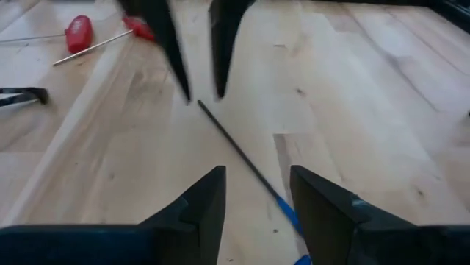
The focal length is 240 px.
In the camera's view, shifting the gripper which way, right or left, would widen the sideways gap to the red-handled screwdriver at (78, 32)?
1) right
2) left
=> 1) right
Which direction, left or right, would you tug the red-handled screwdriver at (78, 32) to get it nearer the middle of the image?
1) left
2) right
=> 2) right
